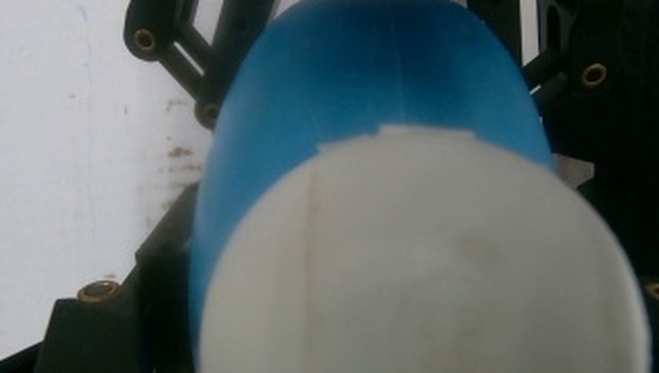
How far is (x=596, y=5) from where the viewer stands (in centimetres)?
9.0

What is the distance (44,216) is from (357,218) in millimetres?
304

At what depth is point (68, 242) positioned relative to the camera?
292 millimetres

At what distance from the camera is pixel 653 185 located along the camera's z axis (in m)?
0.41

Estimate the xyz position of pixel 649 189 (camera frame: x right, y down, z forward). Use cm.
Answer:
(28.9, 0.3, 41.2)

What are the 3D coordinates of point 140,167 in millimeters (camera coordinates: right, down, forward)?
(-127, -13, 293)

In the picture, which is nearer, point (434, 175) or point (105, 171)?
point (434, 175)

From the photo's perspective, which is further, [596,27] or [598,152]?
[598,152]

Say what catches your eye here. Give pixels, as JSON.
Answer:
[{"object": "bottle", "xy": [387, 113]}]

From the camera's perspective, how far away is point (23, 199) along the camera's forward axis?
0.29 m

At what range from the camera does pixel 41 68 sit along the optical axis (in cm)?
29.6

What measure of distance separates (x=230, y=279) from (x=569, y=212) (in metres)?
0.05

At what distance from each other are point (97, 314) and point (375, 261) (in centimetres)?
5.1

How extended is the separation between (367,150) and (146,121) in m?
0.26

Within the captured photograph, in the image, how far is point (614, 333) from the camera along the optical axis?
6.2 centimetres

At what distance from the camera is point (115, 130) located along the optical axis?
0.29 m

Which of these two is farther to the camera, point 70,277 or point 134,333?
point 70,277

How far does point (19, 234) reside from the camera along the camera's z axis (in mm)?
292
